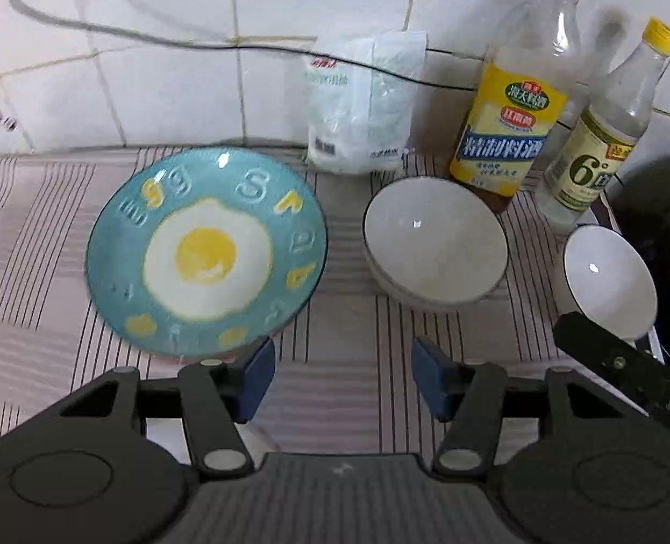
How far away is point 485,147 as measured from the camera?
32.9cm

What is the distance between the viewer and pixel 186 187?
0.34 m

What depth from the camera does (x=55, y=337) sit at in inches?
11.54

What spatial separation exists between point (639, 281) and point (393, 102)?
29.3 centimetres

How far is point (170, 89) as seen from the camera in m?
0.35

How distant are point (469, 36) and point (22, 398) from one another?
0.52m

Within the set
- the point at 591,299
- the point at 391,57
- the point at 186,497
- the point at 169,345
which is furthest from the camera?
the point at 591,299

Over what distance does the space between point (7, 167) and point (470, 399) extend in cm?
56.2

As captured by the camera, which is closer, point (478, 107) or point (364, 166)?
point (478, 107)

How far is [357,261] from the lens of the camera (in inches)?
13.91

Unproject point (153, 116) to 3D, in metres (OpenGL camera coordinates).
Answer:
(-0.196, 0.166, -0.378)

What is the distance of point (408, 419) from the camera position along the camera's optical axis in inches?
11.37

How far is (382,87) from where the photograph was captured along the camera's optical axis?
0.31 m

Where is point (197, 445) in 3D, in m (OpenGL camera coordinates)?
(-0.025, -0.032, -0.065)

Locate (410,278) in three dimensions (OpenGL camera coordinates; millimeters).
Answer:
(60, -5, -316)

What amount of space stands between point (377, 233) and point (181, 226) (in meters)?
0.17

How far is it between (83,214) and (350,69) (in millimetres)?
301

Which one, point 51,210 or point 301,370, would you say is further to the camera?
point 51,210

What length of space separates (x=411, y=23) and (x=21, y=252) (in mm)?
443

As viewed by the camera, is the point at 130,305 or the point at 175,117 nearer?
the point at 130,305

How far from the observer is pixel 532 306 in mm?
345

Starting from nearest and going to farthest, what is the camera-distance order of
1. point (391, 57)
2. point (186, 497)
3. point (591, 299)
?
point (186, 497) → point (391, 57) → point (591, 299)

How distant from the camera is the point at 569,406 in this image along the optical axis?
0.07m
